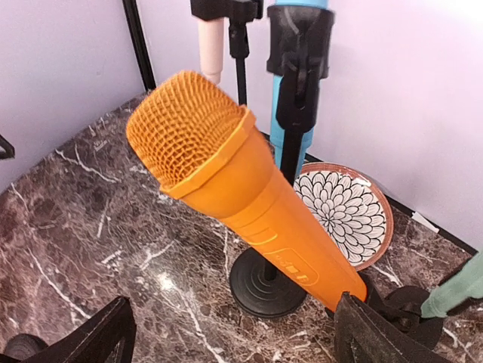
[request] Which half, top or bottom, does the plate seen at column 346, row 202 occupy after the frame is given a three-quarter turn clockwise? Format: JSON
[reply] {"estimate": "top"}
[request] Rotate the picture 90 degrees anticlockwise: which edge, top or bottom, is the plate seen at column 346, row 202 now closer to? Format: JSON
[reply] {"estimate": "top"}
